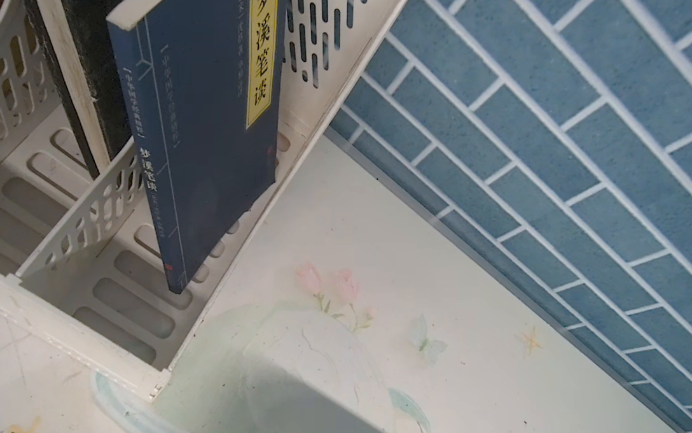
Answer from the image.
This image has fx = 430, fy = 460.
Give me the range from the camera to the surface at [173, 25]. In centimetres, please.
Maybe 18.4 centimetres.
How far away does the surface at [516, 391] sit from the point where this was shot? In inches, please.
Roughly 17.0 inches.
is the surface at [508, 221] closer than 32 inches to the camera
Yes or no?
Yes.
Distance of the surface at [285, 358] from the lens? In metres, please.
Maybe 0.325 metres.
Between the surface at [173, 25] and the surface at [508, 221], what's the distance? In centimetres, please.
Just about 36.6 centimetres.
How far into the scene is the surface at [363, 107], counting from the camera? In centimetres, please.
Somewhere near 44.3 centimetres.
